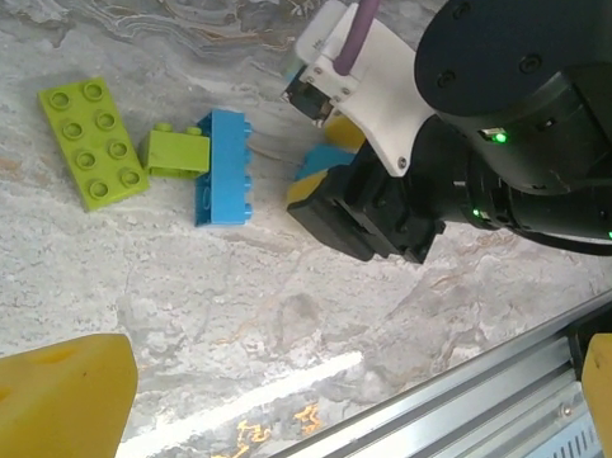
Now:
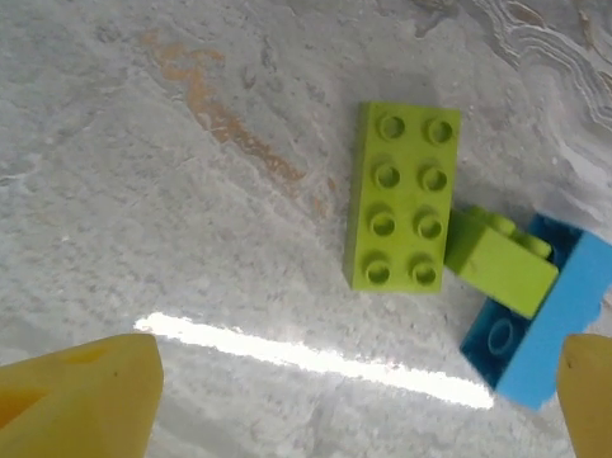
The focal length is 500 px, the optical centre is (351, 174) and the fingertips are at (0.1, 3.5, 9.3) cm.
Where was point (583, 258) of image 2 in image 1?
[218, 124]
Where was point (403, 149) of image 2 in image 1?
[75, 111]
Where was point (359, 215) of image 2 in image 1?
[68, 163]
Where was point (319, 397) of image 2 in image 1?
[116, 303]
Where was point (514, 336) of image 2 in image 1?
[210, 189]
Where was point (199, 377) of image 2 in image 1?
[15, 333]
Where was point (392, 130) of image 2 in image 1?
[62, 102]
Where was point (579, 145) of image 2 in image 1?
[200, 73]
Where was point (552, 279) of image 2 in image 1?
[208, 144]
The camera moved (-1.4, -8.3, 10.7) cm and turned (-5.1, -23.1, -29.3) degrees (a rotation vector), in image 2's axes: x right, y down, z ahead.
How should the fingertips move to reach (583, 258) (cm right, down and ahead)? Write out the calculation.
Same point in image 1: (218, 124)
Lens distortion: small
Without the rotation = (218, 124) rotated by (5.1, 23.1, 29.3) degrees = (467, 73)
Disparity in y = 73 − 258 = -185 px
Pixels from centre = 73 − 174 = -101 px
Depth = (focal length × move down − pixels from centre × move ahead) ÷ disparity = (500 × (-8.3) − (-101) × 10.7) ÷ (-185) = (-4150 − (-1080.7)) ÷ (-185) = -3069.3 ÷ (-185) = 16.6 cm
Right of the camera = (x − centre x) × depth ÷ focal length = (583 − 351) × 16.6 ÷ 500 = 7.7 cm
Down from the camera = (y − centre y) × depth ÷ focal length = (258 − 174) × 16.6 ÷ 500 = 2.8 cm
From the fingertips = (right, down, depth) − fingertips = (7.7, 2.8, 16.6) − (0.1, 3.5, 9.3) = (7.6, -0.7, 7.3) cm
Between the fingers? no
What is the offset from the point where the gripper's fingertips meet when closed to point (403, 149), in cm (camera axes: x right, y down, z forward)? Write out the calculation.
Same point in image 1: (75, 111)
Lens distortion: small
Without the rotation = (75, 111) rotated by (5.1, 23.1, 29.3) degrees = (358, 7)
Disparity in y = 7 − 149 = -142 px
Pixels from centre = 7 − 174 = -167 px
Depth = (focal length × move down − pixels from centre × move ahead) ÷ disparity = (500 × (-8.3) − (-167) × 10.7) ÷ (-142) = (-4150 − (-1786.9)) ÷ (-142) = -2363.1 ÷ (-142) = 16.6 cm
Right of the camera = (x − centre x) × depth ÷ focal length = (403 − 351) × 16.6 ÷ 500 = 1.7 cm
Down from the camera = (y − centre y) × depth ÷ focal length = (149 − 174) × 16.6 ÷ 500 = -0.8 cm
From the fingertips = (right, down, depth) − fingertips = (1.7, -0.8, 16.6) − (0.1, 3.5, 9.3) = (1.6, -4.3, 7.3) cm
Between the fingers? no
